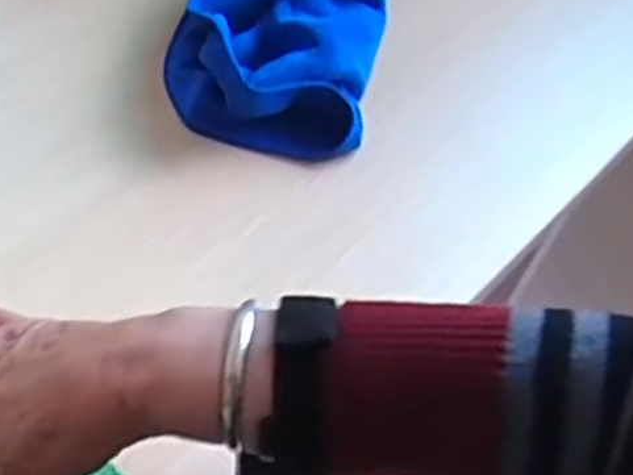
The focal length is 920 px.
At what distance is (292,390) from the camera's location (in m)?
0.337

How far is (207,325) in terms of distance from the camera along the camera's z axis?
13.97 inches

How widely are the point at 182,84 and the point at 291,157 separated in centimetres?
8.9

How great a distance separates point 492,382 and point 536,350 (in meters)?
0.017

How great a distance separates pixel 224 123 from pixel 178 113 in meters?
0.035

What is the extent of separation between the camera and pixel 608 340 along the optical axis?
0.318 meters

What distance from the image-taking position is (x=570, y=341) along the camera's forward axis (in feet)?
1.046

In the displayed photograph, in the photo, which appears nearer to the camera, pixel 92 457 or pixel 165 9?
pixel 92 457

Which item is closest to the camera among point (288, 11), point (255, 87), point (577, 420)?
point (577, 420)

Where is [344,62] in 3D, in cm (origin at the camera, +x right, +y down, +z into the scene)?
(1.6, -11.1, 59.4)

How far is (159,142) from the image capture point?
575mm

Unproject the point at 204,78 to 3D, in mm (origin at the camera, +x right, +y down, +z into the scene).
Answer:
(-72, -102, 587)

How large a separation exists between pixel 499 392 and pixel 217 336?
4.04 inches

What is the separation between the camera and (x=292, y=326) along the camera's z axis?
34.2 centimetres

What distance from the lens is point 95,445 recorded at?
1.160 ft

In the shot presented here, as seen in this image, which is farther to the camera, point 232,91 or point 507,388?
point 232,91

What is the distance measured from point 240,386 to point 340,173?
10.66 inches

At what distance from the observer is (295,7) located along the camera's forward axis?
0.626 meters

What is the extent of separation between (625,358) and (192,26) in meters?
0.408

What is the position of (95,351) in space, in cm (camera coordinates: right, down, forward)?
(-8.9, 4.6, 36.2)

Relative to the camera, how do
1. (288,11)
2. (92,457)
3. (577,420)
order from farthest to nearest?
1. (288,11)
2. (92,457)
3. (577,420)

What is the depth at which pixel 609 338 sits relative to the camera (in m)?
0.319
